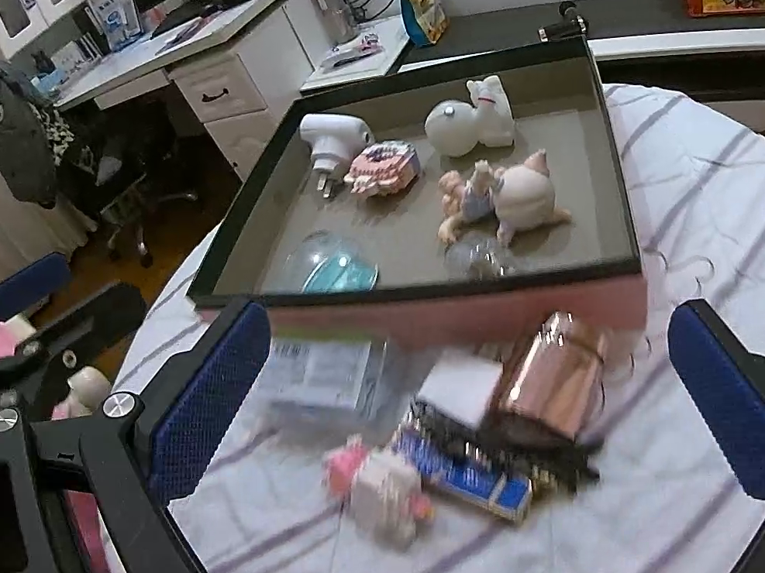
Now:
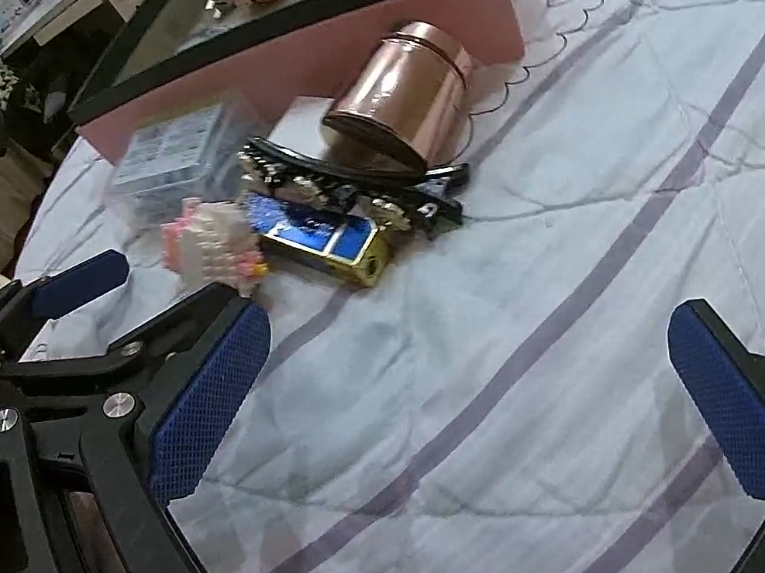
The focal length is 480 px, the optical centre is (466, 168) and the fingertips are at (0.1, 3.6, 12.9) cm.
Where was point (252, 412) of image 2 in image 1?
out of view
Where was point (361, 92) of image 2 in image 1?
[524, 386]
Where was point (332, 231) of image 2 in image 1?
[492, 484]
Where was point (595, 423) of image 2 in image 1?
out of view
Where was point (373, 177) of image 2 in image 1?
[528, 447]
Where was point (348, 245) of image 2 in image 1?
[508, 498]
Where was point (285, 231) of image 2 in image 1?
[448, 477]
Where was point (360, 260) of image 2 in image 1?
[518, 511]
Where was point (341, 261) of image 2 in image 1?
[501, 510]
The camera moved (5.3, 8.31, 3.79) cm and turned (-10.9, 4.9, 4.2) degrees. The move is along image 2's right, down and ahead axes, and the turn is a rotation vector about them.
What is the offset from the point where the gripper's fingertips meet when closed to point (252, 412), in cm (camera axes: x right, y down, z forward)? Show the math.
Same point in image 1: out of view, so can't triangulate
Estimated depth ≈ 14.2 cm
Right of the camera ≈ -7.6 cm
Down from the camera ≈ 8.7 cm
Offset = (right, down, depth) - fingertips = (-7.6, 8.7, 14.2) - (0.1, 3.6, 12.9) = (-7.7, 5.1, 1.3) cm
Would the fingertips close on that exact spot? no
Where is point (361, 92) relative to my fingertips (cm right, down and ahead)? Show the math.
Same point in image 1: (524, 386)
Lens distortion: too large to triangulate
Estimated depth ≈ 17.3 cm
Right of the camera = (x - centre x) · depth / focal length = (361 - 466) · 17.3 / 480 = -3.8 cm
Down from the camera = (y - centre y) · depth / focal length = (92 - 168) · 17.3 / 480 = -2.7 cm
Offset = (right, down, depth) - fingertips = (-3.8, -2.7, 17.3) - (0.1, 3.6, 12.9) = (-3.9, -6.3, 4.4) cm
Would the fingertips close on that exact spot? no
